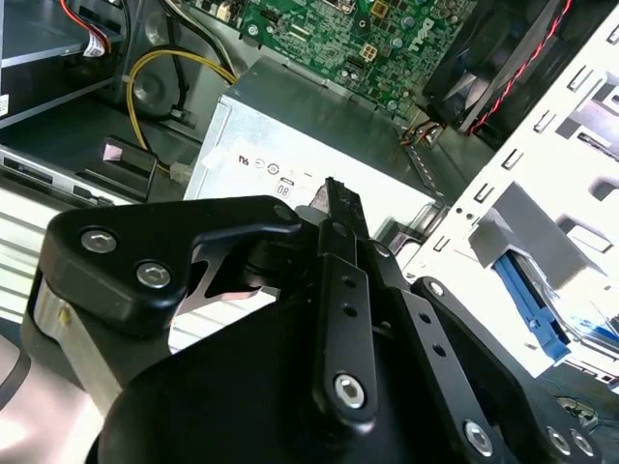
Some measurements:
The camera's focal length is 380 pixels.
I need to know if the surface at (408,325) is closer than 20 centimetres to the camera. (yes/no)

Yes

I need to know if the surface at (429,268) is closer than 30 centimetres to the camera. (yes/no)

Yes

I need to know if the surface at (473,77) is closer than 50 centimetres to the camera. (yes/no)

Yes

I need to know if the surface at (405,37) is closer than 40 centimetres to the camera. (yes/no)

Yes

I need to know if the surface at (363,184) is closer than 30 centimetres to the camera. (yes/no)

Yes

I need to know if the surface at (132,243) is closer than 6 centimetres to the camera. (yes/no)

No

